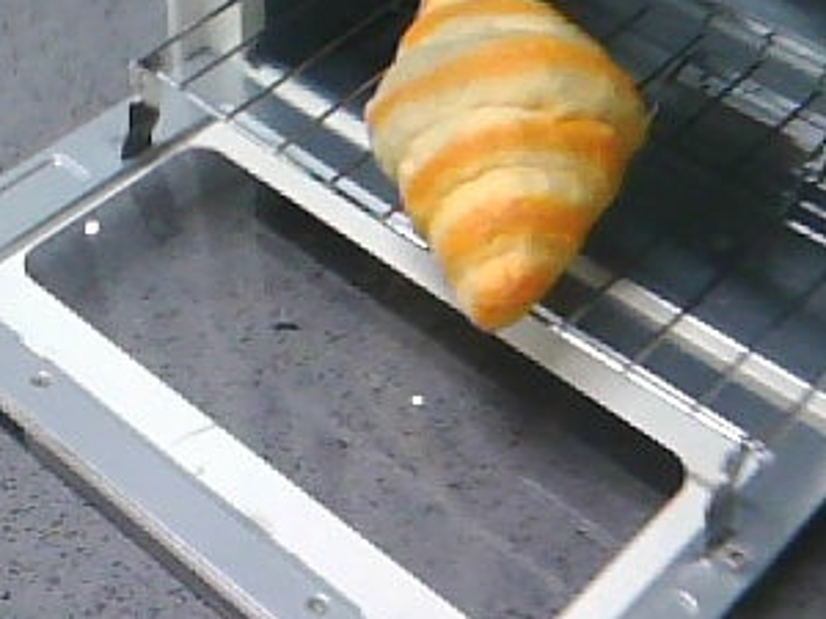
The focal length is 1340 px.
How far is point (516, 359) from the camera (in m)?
0.479
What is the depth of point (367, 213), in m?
0.466
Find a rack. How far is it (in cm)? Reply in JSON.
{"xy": [769, 237], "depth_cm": 47.5}
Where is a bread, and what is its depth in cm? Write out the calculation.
Location: (507, 127)
Edge pixels: (408, 211), (594, 43)
Size in the image = √((594 − 408)² + (211 − 43)²) = 251 px
Physical size ≈ 7.4 cm
Distance = focal length × physical size ÷ size in the image = 1340 × 7.4 ÷ 251 = 39.5 cm
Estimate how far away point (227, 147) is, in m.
0.490
